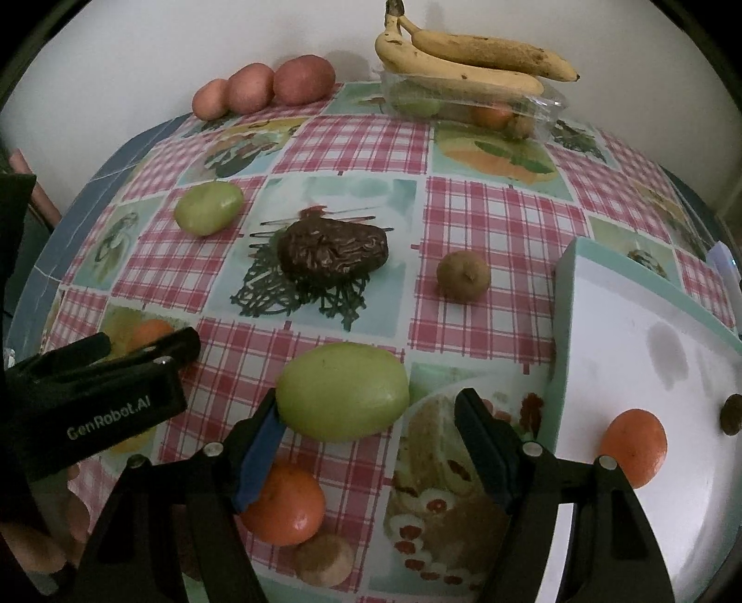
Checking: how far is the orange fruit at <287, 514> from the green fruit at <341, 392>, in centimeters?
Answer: 5.2 centimeters.
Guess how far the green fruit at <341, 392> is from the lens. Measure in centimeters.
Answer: 9.5 centimeters.
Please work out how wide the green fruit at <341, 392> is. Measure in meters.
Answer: 0.049 meters.
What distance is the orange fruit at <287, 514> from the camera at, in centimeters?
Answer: 8.3 centimeters.
